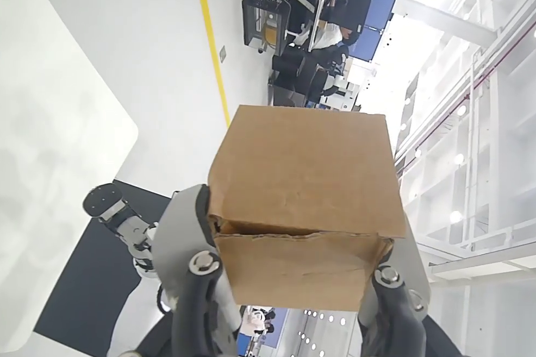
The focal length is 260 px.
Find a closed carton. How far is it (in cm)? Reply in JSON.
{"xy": [306, 182], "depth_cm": 10.5}
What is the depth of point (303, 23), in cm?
300.8
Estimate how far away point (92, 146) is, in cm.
57.4
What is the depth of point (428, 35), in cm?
680.5
